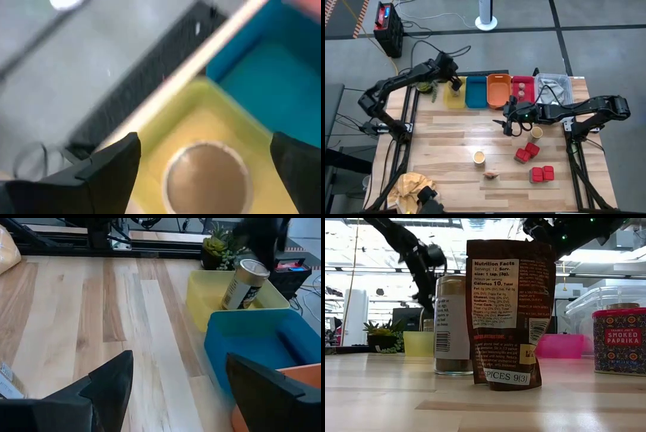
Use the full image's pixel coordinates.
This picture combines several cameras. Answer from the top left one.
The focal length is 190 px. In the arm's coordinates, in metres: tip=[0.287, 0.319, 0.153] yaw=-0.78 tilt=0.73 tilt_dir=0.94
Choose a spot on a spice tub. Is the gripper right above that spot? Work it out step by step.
Spice tub: at (208, 178)
Spot straight below the gripper: (207, 148)
Error right in the image ≈ 0.001 m
Error up in the image ≈ -0.019 m
Image right, in the arm's axes = (cos(yaw), sin(yaw)) = (cos(-0.78), sin(-0.78)) = (0.711, -0.703)
Image up, in the arm's axes = (-sin(yaw), cos(yaw)) = (0.703, 0.711)
Move = error right * image right + error up * image up = 0.001 * (0.711, -0.703) + (-0.019) * (0.703, 0.711) = (-0.013, -0.014) m
Goal = tip + move = (0.287, 0.319) + (-0.013, -0.014) = (0.274, 0.305) m
Distance to move = sqrt((-0.013)^2 + (-0.014)^2) = 0.019 m
Lined up (within 0.02 m)? 0.019 < 0.02, so yes
